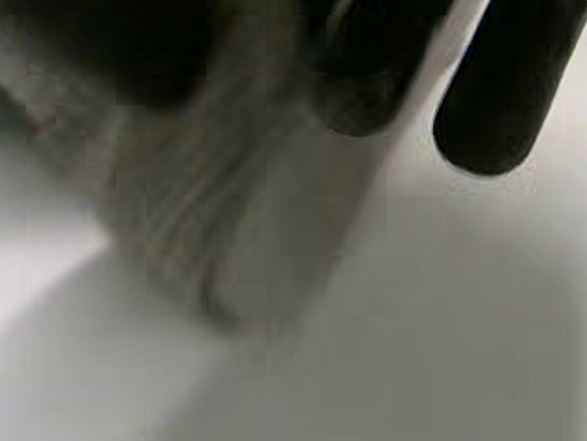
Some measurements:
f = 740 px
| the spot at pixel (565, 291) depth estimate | 24 cm |
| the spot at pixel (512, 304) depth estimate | 23 cm |
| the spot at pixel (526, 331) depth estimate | 22 cm |
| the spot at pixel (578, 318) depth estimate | 23 cm |
